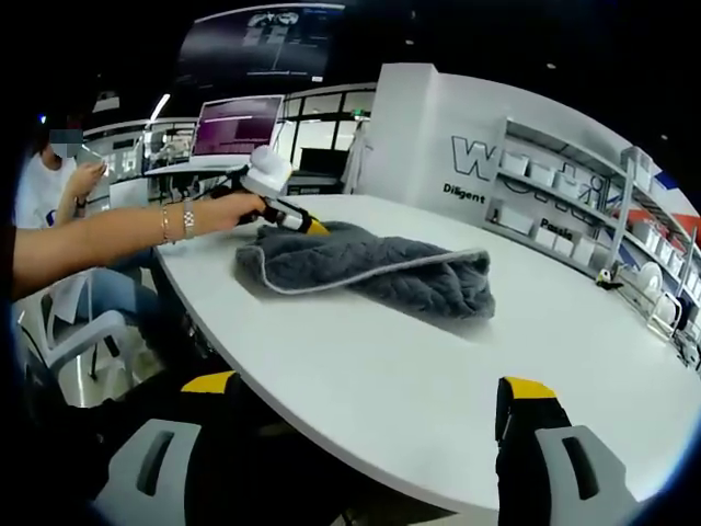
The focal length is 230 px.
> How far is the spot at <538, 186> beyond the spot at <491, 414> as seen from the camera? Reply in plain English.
The spot at <538, 186> sits 1.49 m further back.
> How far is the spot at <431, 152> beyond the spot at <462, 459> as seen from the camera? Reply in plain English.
The spot at <431, 152> sits 2.43 m further back.
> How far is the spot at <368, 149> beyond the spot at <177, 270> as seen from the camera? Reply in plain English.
The spot at <368, 149> sits 2.44 m further back.
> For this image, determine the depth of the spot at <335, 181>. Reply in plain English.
Looks like 2.77 m.
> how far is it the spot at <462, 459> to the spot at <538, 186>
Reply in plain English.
It's about 2.41 m.
